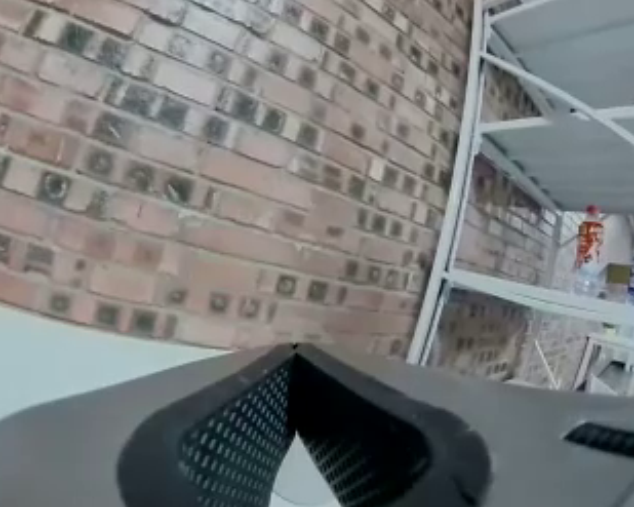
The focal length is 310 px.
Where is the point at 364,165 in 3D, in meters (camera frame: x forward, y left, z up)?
(0.695, -0.112, 0.202)

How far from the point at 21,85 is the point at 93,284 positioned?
351 mm

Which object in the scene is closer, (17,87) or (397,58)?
(17,87)

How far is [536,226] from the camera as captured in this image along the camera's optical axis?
1.303 metres

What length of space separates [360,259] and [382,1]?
2.240ft

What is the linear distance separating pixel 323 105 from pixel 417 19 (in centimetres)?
46.3

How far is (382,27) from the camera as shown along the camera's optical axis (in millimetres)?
651

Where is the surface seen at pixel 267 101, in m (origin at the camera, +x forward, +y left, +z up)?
(0.543, 0.095, 0.292)

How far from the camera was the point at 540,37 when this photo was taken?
2.513ft

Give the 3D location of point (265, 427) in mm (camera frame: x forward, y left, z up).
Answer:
(94, 15, -55)

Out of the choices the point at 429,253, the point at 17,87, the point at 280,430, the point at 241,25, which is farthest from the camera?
the point at 429,253

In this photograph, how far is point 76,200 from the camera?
413 mm

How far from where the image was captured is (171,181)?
487 mm

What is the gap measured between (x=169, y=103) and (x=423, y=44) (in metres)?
0.725

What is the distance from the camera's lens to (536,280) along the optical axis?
4.584 feet

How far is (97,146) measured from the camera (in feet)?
1.346

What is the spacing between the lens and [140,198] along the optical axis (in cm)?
46.6

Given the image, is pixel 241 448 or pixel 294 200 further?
pixel 294 200

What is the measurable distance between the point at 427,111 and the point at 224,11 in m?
0.595

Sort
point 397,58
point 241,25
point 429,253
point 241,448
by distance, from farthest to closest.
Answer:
point 429,253 → point 397,58 → point 241,25 → point 241,448

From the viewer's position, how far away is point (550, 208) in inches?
50.14

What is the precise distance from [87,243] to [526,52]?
1.415 metres

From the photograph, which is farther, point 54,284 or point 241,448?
point 54,284
